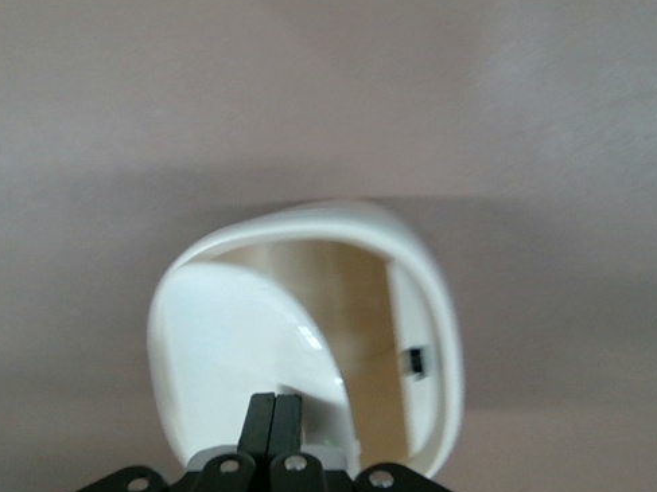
Input: distance camera point 636,166
(Unit: cm)
Output: 31.8
Input: Could you check if the lid @ 230,358 is closer to the camera than 30 cm? Return a boolean.
Output: True
Input: Distance of point 82,276 from the lens in cm?
Output: 38.2
Input: Point 403,114 is how far from the camera in cm?
Output: 33.1
